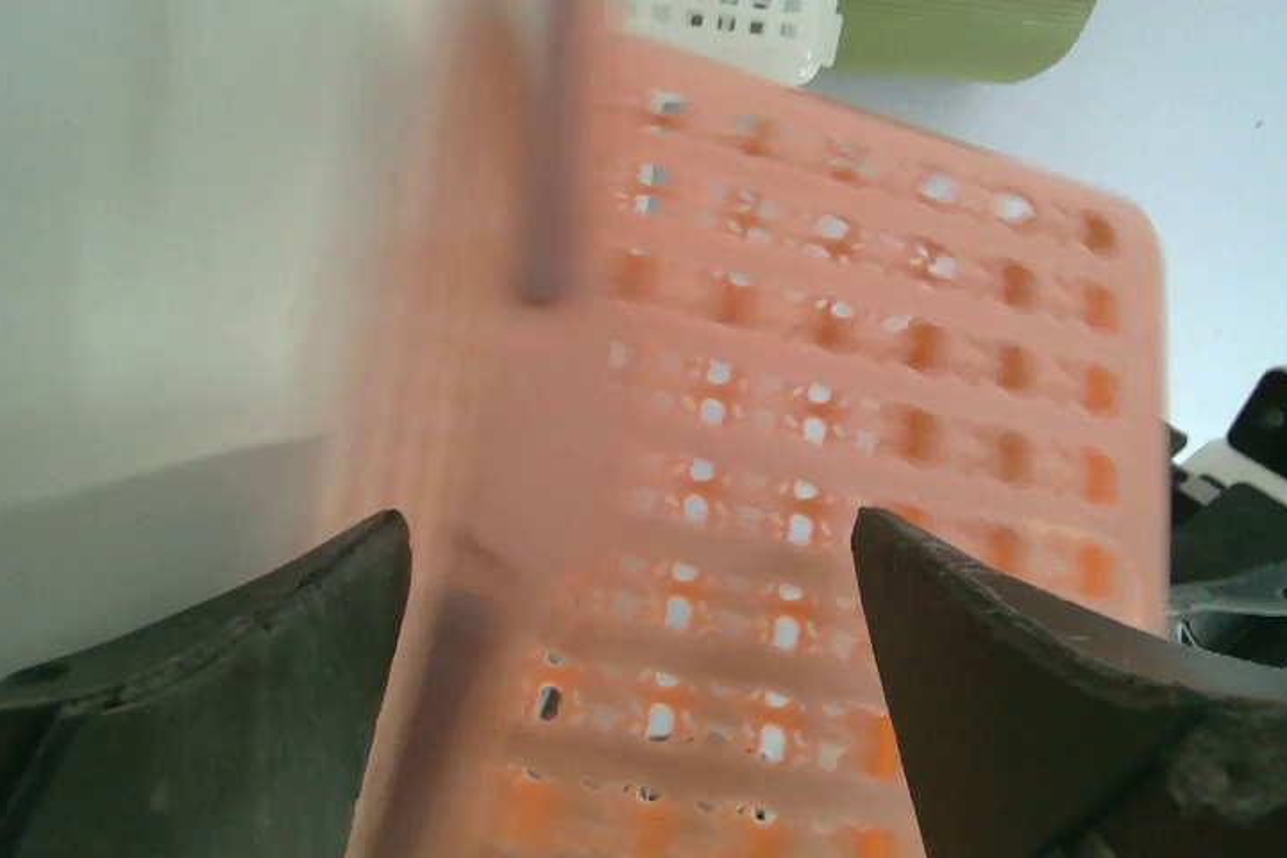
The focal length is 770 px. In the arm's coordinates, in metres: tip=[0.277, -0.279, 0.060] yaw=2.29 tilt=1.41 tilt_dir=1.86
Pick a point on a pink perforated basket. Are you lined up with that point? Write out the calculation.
Pink perforated basket: pixel (849, 331)
Where the gripper would land if lowered straight down: (532, 506)
Gap right in the picture ≈ 0.054 m
Gap up in the picture ≈ -0.014 m, after correcting for the viewing angle (in raw pixels, the point is above the landing spot)
Picture right, in the arm's axes = (cos(yaw), sin(yaw)) = (cos(2.29), sin(2.29)) = (-0.659, 0.752)
Picture up, in the arm's axes = (-sin(yaw), cos(yaw)) = (-0.752, -0.659)
Move = gap right · picture right + gap up · picture up = 0.054 · (-0.659, 0.752) + (-0.014) · (-0.752, -0.659) = (-0.025, 0.050) m
Target = tip + move = (0.277, -0.279) + (-0.025, 0.050) = (0.252, -0.229) m
Length of the move = √((-0.025)² + 0.050²) = 0.056 m
Lined up (within 0.02 m)? 0.056 ≥ 0.02, so no
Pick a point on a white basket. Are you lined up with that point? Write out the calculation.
White basket: pixel (771, 36)
Where the gripper would land if lowered straight down: (532, 506)
Gap right in the picture ≈ 0.248 m
Gap up in the picture ≈ -0.136 m, after correcting for the viewing angle (in raw pixels, the point is above the landing spot)
Picture right, in the arm's axes = (cos(yaw), sin(yaw)) = (cos(2.29), sin(2.29)) = (-0.659, 0.752)
Picture up, in the arm's axes = (-sin(yaw), cos(yaw)) = (-0.752, -0.659)
Move = gap right · picture right + gap up · picture up = 0.248 · (-0.659, 0.752) + (-0.136) · (-0.752, -0.659) = (-0.061, 0.276) m
Target = tip + move = (0.277, -0.279) + (-0.061, 0.276) = (0.216, -0.003) m
Length of the move = √((-0.061)² + 0.276²) = 0.283 m
Lined up (within 0.02 m)? 0.283 ≥ 0.02, so no
